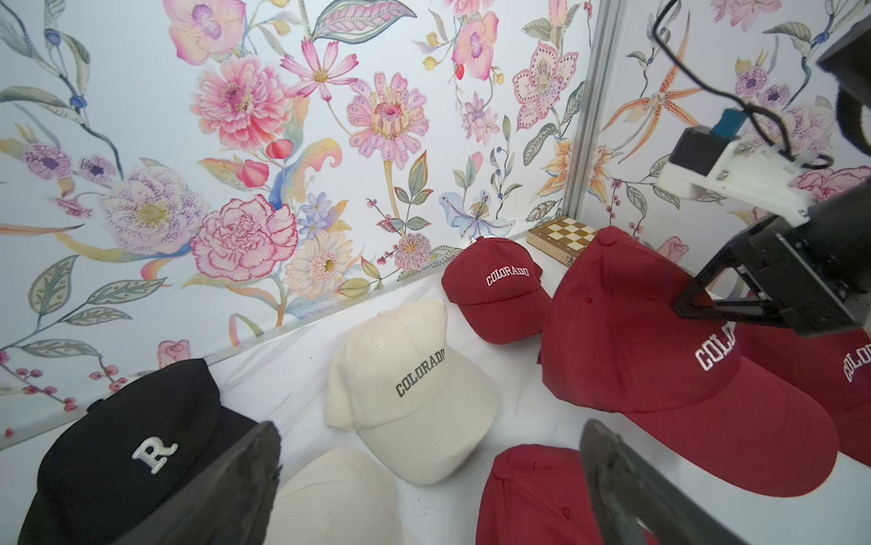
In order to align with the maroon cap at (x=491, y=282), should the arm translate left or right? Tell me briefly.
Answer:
Right, as far as I can tell.
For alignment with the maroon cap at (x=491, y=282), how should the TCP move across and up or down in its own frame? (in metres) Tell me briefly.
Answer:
Shift 0.10 m right and 0.17 m down.
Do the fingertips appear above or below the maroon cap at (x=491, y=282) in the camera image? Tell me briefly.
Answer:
In the camera image, the fingertips are below the maroon cap at (x=491, y=282).
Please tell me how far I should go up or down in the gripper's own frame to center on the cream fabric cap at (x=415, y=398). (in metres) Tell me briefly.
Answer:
The gripper should go 0.23 m down.
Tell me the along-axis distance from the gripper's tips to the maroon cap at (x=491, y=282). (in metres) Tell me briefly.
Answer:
The maroon cap at (x=491, y=282) is 0.39 m ahead.
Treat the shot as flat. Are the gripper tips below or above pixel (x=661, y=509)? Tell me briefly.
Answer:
The gripper tips appear above pixel (x=661, y=509) in the shot.
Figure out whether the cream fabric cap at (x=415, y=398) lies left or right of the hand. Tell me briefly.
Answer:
For the cream fabric cap at (x=415, y=398), it's left.
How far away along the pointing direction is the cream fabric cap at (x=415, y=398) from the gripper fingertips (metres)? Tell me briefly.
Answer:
0.21 m in the pointing direction.
